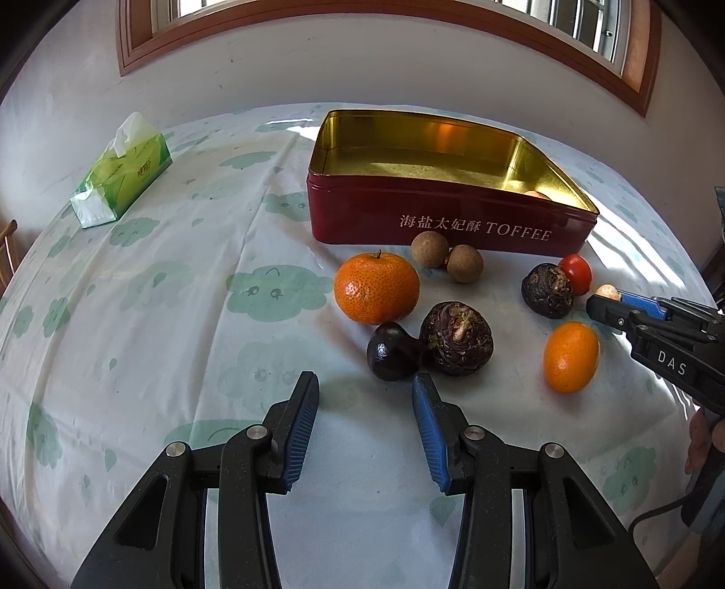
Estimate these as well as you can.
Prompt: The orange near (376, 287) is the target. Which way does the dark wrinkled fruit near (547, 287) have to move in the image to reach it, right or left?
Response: left

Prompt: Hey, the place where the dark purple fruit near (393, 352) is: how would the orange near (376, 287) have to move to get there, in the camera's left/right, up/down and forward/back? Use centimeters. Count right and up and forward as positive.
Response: 0.7, -2.9, -0.8

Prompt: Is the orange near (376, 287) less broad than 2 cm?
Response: No.

